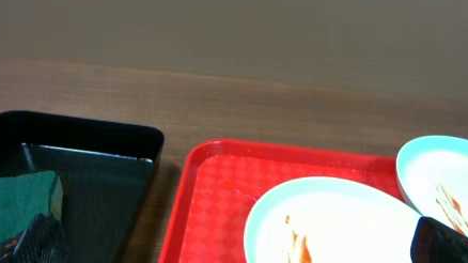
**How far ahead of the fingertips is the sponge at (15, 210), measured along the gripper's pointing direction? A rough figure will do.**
Roughly 0.14 meters.

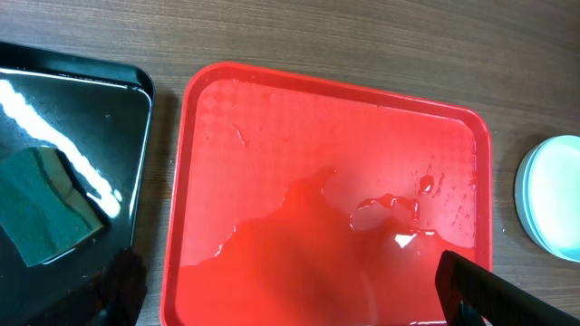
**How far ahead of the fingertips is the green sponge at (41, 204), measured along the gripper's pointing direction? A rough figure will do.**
Roughly 0.13 meters.

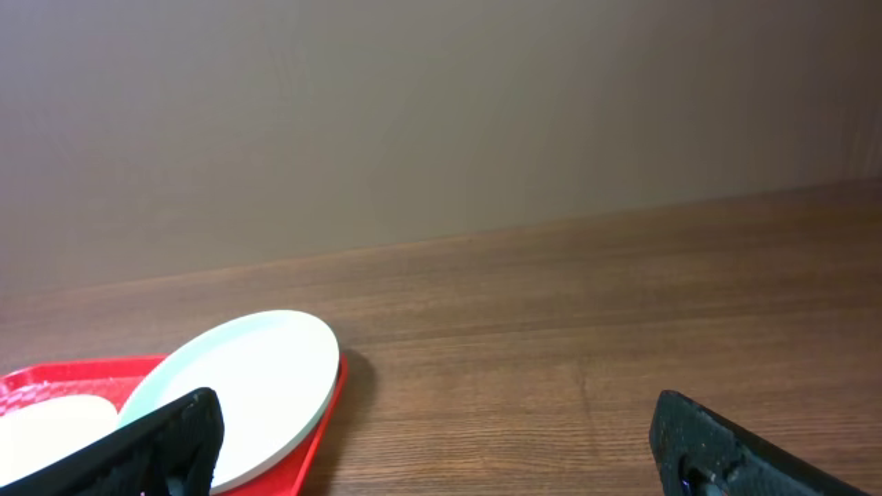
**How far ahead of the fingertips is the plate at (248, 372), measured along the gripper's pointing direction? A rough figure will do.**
Roughly 0.25 meters.

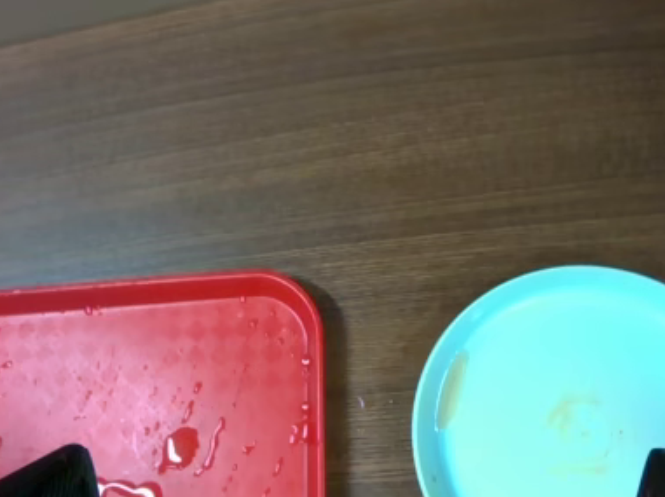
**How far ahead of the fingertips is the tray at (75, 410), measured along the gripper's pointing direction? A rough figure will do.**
Roughly 0.23 meters.

